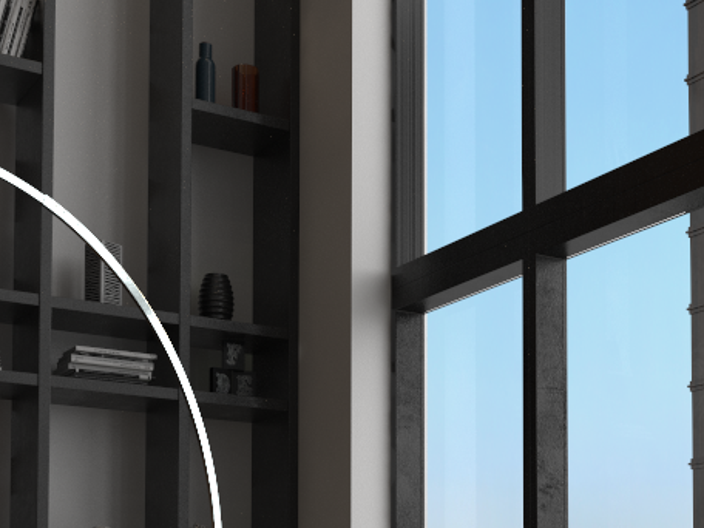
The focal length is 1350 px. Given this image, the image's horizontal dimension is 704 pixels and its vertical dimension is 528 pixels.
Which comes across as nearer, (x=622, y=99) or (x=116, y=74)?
(x=622, y=99)

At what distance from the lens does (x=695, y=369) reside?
3.73m

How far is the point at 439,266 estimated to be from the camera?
4802mm

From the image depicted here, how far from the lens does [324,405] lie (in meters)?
5.07

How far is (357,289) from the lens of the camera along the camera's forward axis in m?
5.01

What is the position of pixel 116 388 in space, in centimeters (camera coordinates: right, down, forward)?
(-84, 44, 493)

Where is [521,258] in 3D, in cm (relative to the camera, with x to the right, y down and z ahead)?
(54, -2, 437)

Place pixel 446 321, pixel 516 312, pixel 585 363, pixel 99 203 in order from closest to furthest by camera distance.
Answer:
pixel 585 363 → pixel 516 312 → pixel 446 321 → pixel 99 203

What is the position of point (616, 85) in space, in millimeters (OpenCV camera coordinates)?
(803, -528, 4252)

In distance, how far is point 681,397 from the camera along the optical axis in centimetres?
375

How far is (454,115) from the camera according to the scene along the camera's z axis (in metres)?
5.06

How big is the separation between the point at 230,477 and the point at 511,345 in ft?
4.82

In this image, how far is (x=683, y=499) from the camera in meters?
3.68

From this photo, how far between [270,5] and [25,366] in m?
1.84

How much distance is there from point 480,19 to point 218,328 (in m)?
1.45

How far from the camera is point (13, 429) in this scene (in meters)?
5.02

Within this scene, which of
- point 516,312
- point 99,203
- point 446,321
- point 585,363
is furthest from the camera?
point 99,203

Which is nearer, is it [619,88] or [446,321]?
[619,88]

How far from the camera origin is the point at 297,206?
5.46 meters

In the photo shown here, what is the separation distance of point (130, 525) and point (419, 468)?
1.15 meters

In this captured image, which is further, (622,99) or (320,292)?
(320,292)

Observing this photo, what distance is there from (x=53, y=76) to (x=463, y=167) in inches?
57.9

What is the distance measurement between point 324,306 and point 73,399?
3.22 feet
